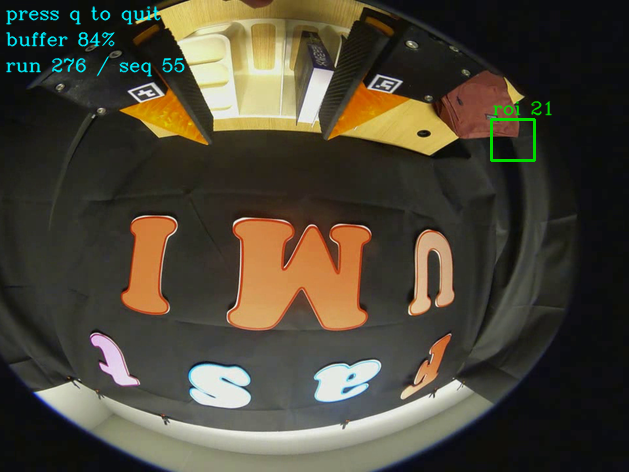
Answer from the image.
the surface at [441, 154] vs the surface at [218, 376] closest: surface at [218, 376]
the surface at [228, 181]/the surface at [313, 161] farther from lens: surface at [313, 161]
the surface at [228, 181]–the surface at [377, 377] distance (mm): 830
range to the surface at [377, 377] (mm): 536
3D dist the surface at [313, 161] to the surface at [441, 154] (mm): 606
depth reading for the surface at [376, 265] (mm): 548
